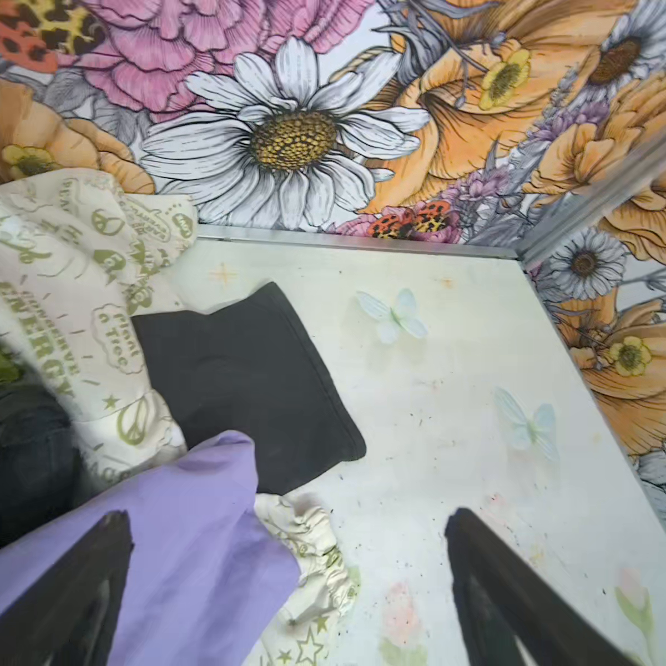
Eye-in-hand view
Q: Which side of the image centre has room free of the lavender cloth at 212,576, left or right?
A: right
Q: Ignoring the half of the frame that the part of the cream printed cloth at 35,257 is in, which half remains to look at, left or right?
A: right
